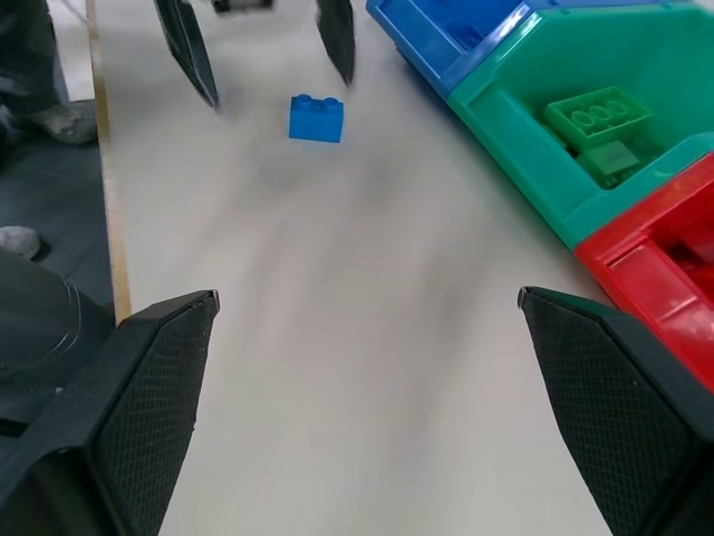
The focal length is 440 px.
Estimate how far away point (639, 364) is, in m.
0.065
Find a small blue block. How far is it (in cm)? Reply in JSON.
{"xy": [316, 120], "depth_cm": 25.5}
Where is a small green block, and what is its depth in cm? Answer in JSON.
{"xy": [604, 116], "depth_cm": 27.2}
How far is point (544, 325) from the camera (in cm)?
9.2
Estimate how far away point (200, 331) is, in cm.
9.0
